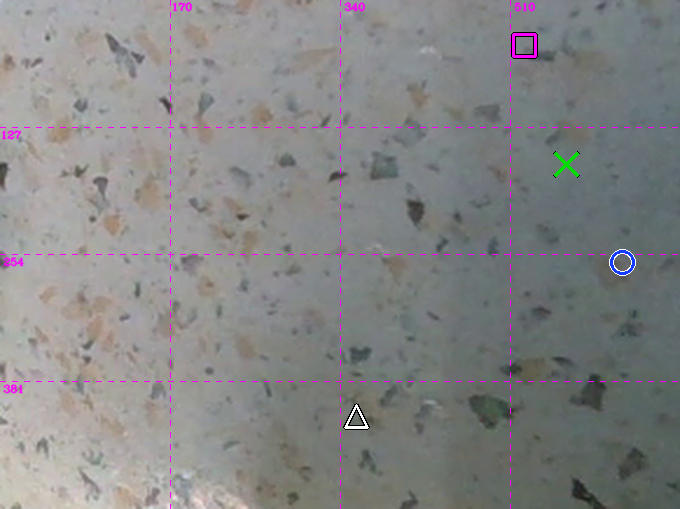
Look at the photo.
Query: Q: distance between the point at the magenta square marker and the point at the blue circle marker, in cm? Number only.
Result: 2.2
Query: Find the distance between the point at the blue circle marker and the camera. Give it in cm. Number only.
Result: 8.7
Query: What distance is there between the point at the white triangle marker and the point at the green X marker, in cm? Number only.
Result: 3.4
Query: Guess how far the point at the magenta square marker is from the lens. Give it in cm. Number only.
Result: 8.9
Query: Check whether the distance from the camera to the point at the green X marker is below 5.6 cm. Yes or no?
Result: no
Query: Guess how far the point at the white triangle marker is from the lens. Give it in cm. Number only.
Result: 10.0
